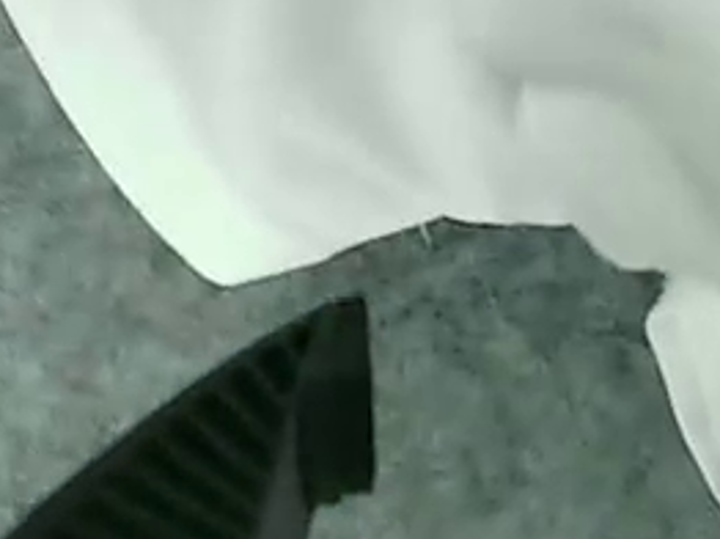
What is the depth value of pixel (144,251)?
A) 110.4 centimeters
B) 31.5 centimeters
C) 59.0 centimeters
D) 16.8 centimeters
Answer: D) 16.8 centimeters
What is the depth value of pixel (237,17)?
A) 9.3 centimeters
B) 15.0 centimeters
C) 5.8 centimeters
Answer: B) 15.0 centimeters
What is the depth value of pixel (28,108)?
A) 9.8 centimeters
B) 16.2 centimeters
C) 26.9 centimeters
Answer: B) 16.2 centimeters
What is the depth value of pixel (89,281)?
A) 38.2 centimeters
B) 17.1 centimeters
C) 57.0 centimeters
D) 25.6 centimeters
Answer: B) 17.1 centimeters
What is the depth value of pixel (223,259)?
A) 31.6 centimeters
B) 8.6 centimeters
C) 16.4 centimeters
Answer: C) 16.4 centimeters
